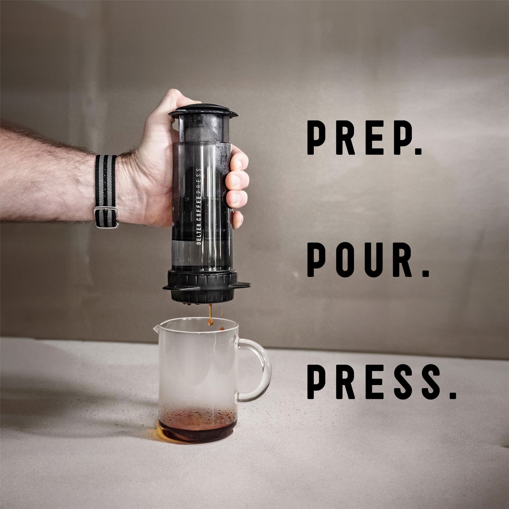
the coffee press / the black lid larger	coffee press
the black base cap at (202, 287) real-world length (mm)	86
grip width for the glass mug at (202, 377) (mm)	114
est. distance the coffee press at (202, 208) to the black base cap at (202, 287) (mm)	85
